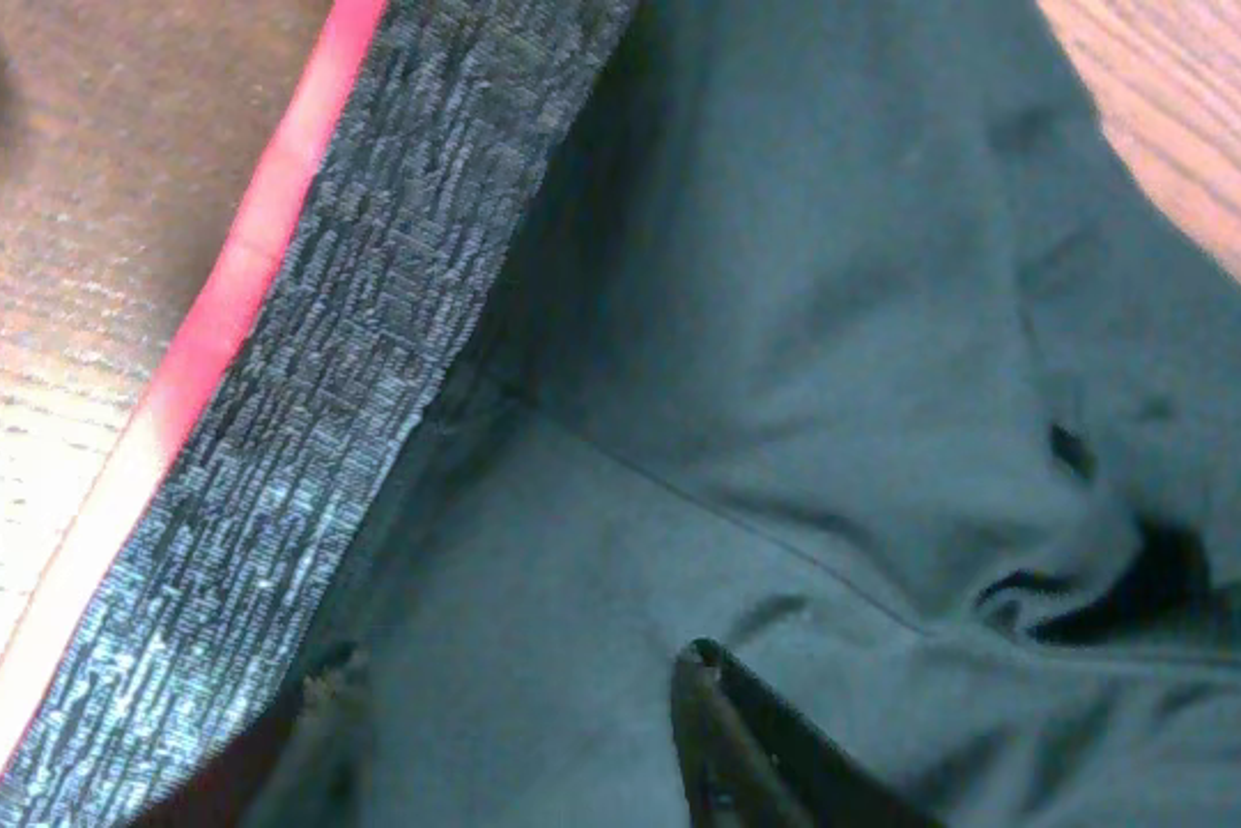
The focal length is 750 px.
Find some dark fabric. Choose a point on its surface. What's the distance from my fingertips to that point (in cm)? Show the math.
Where the fingertips would meet: pixel (517, 680), depth ~ 9.5 cm
Dark fabric: pixel (481, 70), depth ~ 14.4 cm
Forward = object depth - fingertip depth = 14.4 - 9.5 = 4.9 cm
Right of the fingertips ~ -0.7 cm
Down from the fingertips ~ -10.1 cm
Distance = sqrt(forward**2 + right**2 + down**2) = sqrt(4.9**2 + (-0.7)**2 + (-10.1)**2) = 11.2 cm
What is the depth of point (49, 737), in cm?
13.2
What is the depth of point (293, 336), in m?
0.137
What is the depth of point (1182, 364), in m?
0.215
